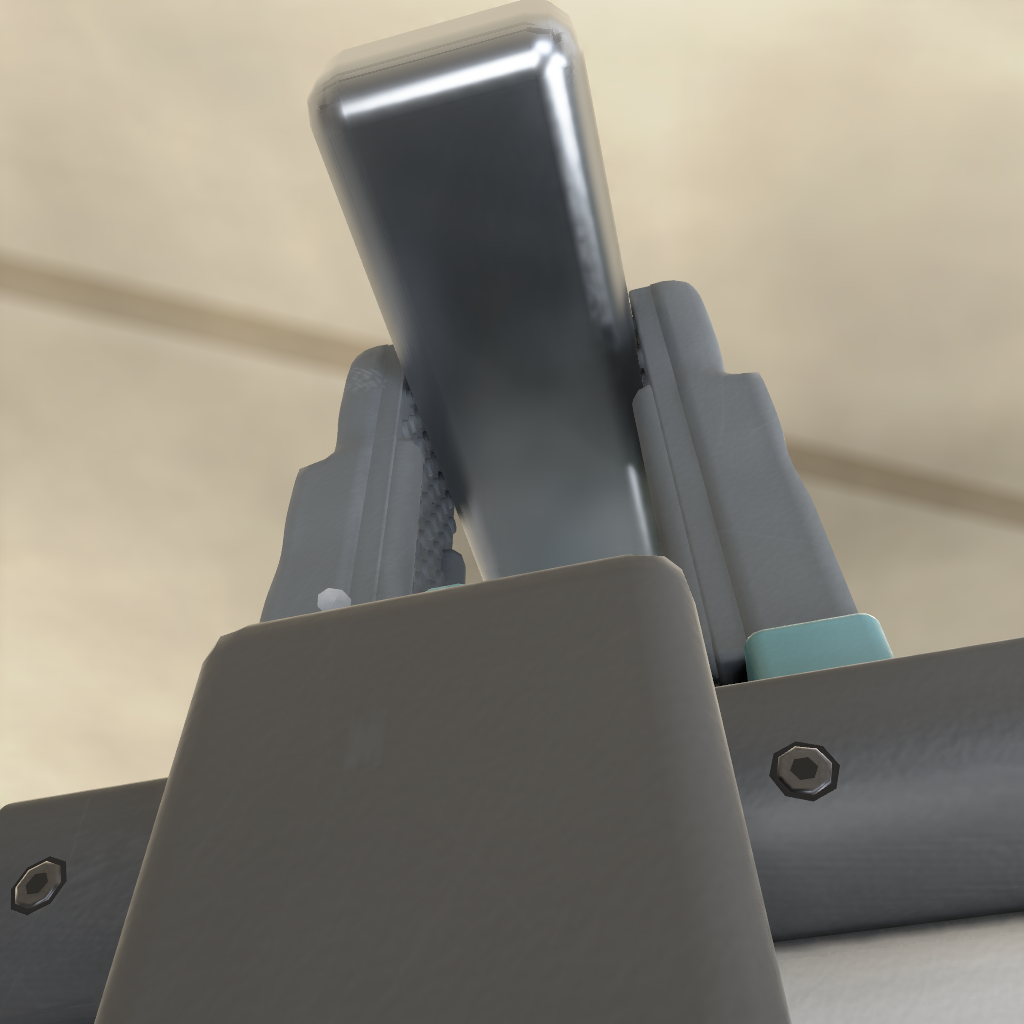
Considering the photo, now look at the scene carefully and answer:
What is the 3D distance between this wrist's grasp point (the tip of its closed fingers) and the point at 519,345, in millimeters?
26

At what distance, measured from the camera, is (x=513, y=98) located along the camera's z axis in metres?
0.110

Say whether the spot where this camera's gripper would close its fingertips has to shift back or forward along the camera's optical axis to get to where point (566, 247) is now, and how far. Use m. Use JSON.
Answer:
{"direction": "back", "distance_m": 0.035}

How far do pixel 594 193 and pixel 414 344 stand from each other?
3.2 cm

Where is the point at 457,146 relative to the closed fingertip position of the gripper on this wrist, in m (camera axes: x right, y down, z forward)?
(-0.011, -0.023, -0.044)

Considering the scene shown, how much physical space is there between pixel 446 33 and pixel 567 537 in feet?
0.255

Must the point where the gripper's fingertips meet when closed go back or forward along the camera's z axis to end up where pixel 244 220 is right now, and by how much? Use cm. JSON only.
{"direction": "forward", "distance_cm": 5.0}

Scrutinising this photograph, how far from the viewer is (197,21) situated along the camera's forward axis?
0.592ft

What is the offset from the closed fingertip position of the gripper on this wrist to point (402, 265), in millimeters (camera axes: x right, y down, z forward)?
(-18, -11, -34)

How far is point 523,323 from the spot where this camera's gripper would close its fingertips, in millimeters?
28

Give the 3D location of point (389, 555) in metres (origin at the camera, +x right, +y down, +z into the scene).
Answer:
(-0.015, 0.005, 0.112)

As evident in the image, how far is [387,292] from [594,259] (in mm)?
28

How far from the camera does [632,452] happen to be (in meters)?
0.145

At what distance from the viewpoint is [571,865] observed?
0.139 feet

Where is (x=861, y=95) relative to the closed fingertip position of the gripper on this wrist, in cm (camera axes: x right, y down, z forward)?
(6.8, -6.4, 3.5)

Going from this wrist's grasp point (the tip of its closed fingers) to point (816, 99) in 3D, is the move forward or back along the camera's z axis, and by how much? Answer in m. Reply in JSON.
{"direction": "forward", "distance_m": 0.035}

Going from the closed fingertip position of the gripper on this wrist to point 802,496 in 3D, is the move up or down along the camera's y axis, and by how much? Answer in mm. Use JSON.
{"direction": "down", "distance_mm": 20}

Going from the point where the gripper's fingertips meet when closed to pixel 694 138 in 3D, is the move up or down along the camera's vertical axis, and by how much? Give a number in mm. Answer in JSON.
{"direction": "up", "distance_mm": 58}

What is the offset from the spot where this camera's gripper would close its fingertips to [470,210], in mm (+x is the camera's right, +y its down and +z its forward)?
(-9, -17, -38)

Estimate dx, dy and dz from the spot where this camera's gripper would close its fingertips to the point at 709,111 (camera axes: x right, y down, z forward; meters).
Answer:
(0.037, -0.062, 0.036)
